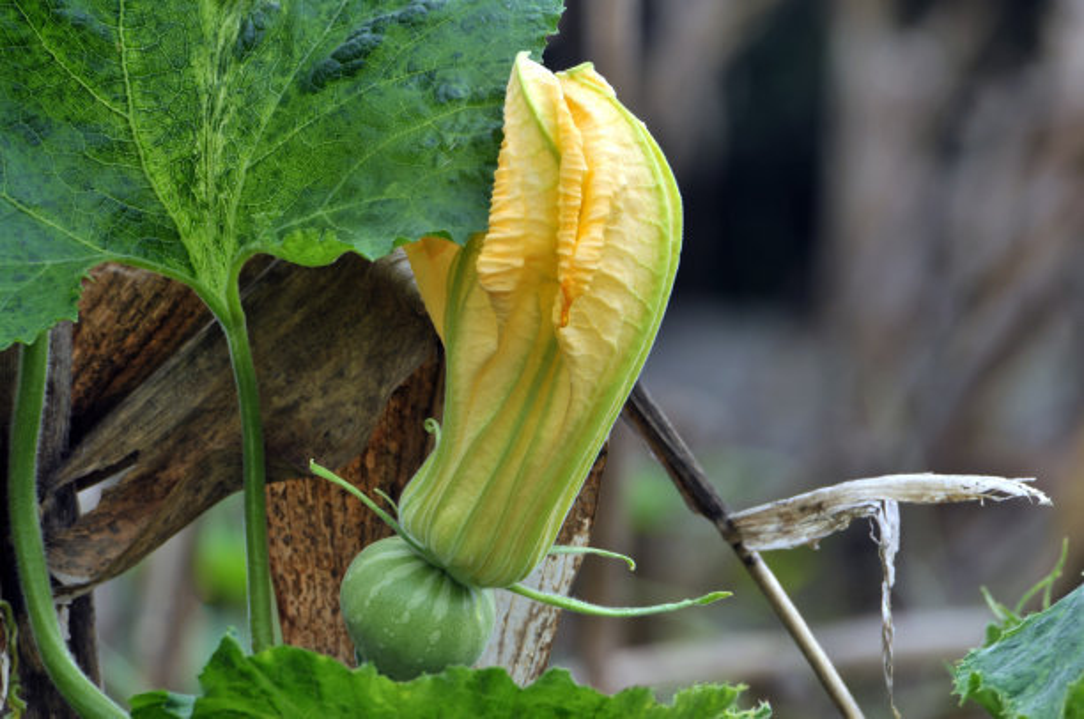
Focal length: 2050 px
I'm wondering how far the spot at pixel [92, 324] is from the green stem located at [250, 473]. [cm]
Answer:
Roughly 10.5 centimetres
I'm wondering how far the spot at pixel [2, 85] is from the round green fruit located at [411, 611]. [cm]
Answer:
Roughly 14.9 centimetres
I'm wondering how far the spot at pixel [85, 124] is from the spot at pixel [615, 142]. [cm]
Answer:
Roughly 12.1 centimetres
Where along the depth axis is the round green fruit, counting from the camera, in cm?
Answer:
Roughly 46.3 centimetres
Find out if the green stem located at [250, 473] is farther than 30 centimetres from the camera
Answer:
Yes
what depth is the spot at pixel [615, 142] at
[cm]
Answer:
Roughly 44.6 centimetres
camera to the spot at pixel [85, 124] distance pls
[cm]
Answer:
Roughly 46.4 centimetres
